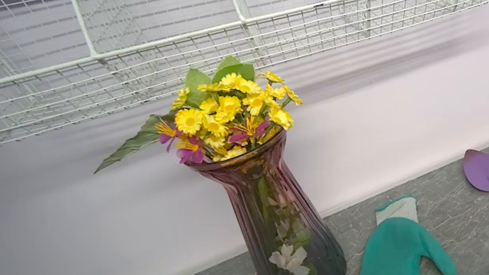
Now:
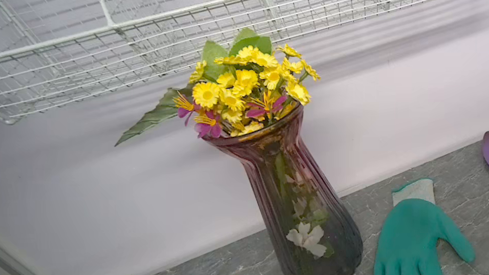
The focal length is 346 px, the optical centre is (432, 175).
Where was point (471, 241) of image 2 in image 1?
[454, 258]
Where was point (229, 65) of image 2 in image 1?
[212, 92]
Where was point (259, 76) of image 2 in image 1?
[243, 102]
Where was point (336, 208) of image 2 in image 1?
[319, 229]
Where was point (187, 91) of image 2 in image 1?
[170, 118]
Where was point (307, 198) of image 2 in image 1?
[290, 220]
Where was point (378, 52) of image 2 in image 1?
[360, 75]
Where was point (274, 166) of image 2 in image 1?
[257, 189]
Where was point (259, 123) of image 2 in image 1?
[242, 148]
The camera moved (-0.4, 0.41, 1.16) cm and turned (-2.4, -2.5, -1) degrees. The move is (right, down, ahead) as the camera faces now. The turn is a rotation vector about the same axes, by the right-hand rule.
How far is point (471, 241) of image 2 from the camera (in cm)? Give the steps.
In image 1: (454, 258)
Lens distortion: small, but non-square pixels can throw off triangulation
Depth by eye ≈ 45.0 cm
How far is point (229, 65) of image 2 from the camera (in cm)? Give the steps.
In image 1: (212, 92)
Lens distortion: small, but non-square pixels can throw off triangulation
Depth by eye ≈ 30.4 cm
